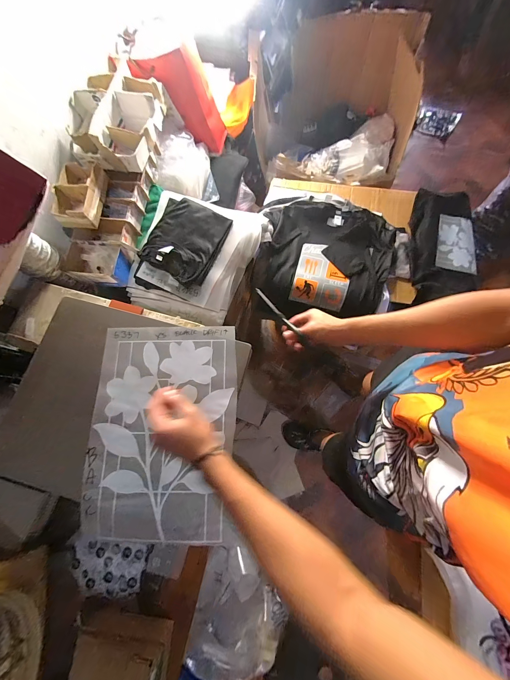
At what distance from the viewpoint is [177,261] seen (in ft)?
2.45

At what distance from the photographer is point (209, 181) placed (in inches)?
41.39

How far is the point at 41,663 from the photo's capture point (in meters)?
0.61

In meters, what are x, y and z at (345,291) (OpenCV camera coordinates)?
(0.327, -0.176, 0.950)

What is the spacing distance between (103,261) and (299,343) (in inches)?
24.82

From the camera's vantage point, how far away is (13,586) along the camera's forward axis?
61.8cm

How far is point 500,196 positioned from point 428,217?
0.66 meters

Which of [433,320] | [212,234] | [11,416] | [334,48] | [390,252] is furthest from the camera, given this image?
[334,48]

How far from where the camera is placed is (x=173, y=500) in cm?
49.3

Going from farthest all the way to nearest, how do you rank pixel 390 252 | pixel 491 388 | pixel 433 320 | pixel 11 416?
pixel 390 252 > pixel 11 416 > pixel 433 320 > pixel 491 388

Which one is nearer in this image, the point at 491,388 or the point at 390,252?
the point at 491,388

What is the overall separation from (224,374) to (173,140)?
0.89 m

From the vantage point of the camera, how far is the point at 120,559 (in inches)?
28.42

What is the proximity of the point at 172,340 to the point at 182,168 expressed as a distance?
76.1cm

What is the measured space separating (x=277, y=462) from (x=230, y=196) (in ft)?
4.18

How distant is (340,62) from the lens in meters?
1.15

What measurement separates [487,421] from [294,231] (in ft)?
2.93

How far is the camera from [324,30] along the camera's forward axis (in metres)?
1.05

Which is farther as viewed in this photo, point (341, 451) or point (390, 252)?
point (390, 252)

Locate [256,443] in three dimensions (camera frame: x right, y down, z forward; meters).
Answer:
(0.006, 0.513, 1.300)

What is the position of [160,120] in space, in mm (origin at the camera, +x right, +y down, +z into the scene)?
(-297, -693, 828)

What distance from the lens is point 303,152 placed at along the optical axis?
1.34 m

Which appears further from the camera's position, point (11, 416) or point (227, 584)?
point (227, 584)
